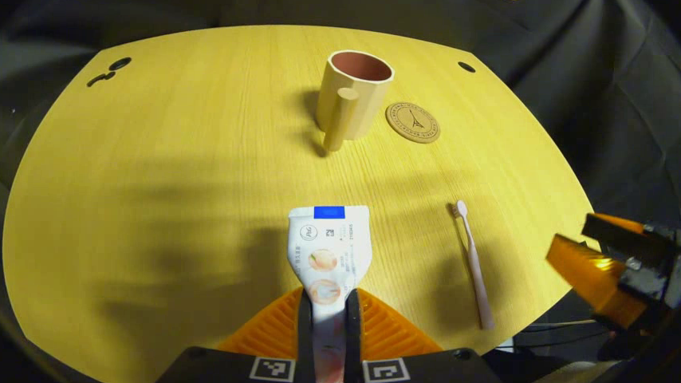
1. Depth to pixel x=210, y=211, please.
9.1in
2. How far is pixel x=243, y=171 from pixel x=176, y=330?
7.9in
3. What is the Euclidean distance between pixel x=352, y=321 and pixel x=330, y=123?
8.1in
4. Depth estimate for pixel x=176, y=330, please.
6.4in
5. Along the viewing direction, how far away is pixel x=265, y=34?
16.8in
6. Length of the straight line joining pixel x=210, y=211 and pixel x=281, y=144?
4.8in
